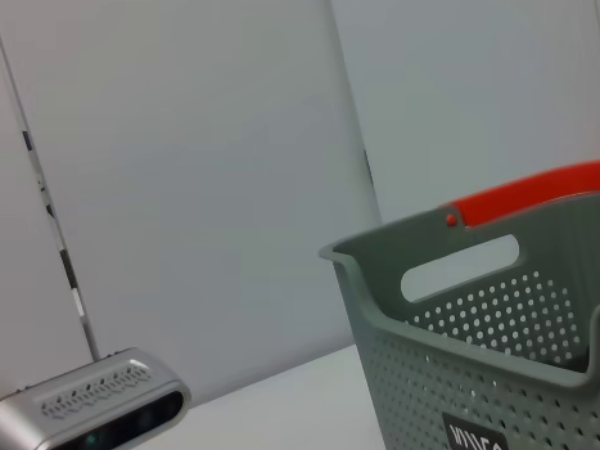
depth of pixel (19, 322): 33.3 inches
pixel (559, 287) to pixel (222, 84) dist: 17.9 inches
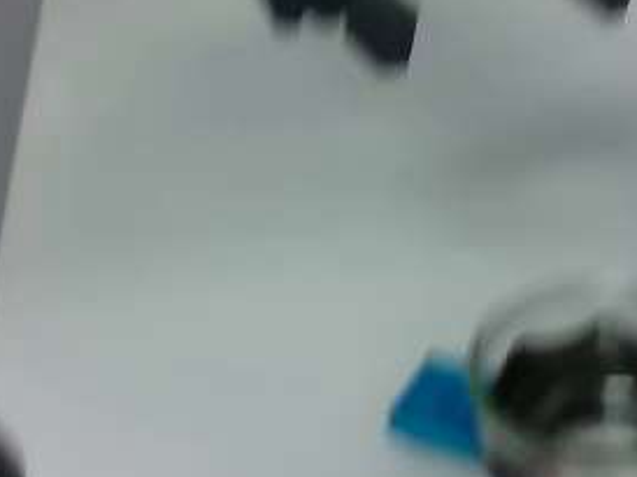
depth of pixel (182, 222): 22.1 inches
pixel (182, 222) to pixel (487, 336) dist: 7.0 inches
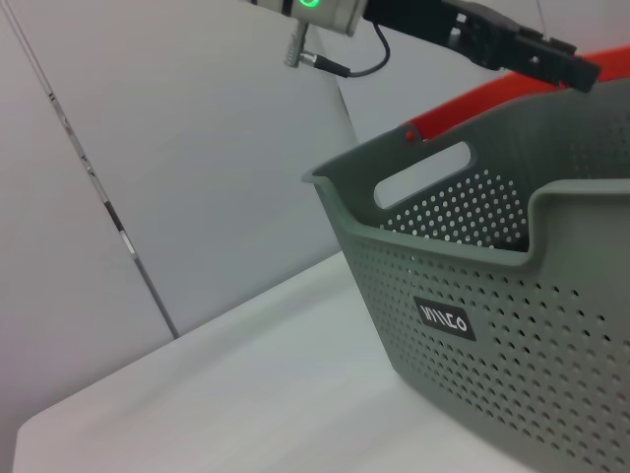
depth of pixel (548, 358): 11.6 inches
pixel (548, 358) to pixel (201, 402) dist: 17.1 inches
